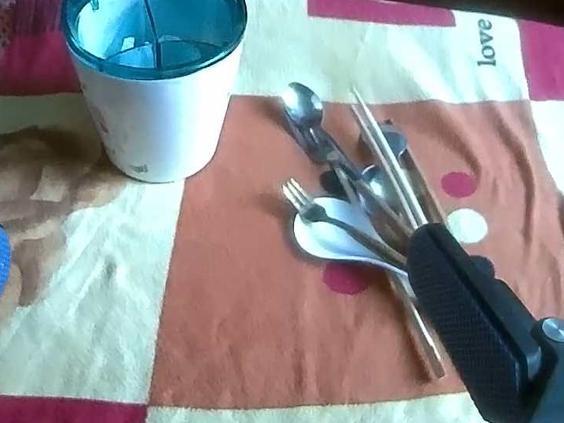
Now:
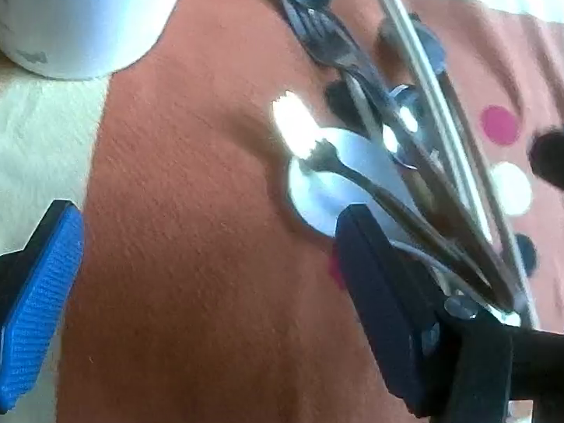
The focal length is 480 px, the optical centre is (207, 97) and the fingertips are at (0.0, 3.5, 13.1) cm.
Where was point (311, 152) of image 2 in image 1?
[307, 211]
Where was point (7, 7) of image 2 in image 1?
[126, 140]
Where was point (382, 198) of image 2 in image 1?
[357, 235]
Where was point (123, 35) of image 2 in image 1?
[191, 155]
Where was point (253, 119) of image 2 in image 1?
[272, 197]
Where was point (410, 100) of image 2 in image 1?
[378, 176]
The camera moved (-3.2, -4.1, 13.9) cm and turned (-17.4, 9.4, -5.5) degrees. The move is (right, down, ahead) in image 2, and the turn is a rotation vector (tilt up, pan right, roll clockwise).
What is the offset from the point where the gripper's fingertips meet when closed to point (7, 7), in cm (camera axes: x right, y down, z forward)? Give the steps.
Same point in image 1: (126, 140)
Lens distortion: too large to triangulate
Depth ≈ 15.6 cm
Right of the camera ≈ -7.0 cm
Down from the camera ≈ -3.2 cm
Offset = (right, down, depth) − fingertips = (-7.0, -3.2, 15.6) − (0.0, 3.5, 13.1) = (-7.0, -6.7, 2.5) cm
Between the fingers? no
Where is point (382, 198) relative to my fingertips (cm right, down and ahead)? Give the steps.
Same point in image 1: (357, 235)
Lens distortion: large, but it has little effect on this depth
With the camera's turn undone = (357, 235) rotated by (17.4, -9.4, 5.5) degrees = (263, 92)
Shift in x = 263 − 382 = -119 px
Pixels from centre = 263 − 207 = 56 px
Depth = (focal length × move right − pixels from centre × move ahead) ÷ shift = (480 × (-3.2) − 56 × 13.9) ÷ (-119) = (-1536 − 778.4) ÷ (-119) = -2314.4 ÷ (-119) = 19.4 cm
Right of the camera ≈ 7.6 cm
Down from the camera ≈ 4.4 cm
Offset = (right, down, depth) − fingertips = (7.6, 4.4, 19.4) − (0.0, 3.5, 13.1) = (7.6, 0.9, 6.3) cm
Between the fingers? no
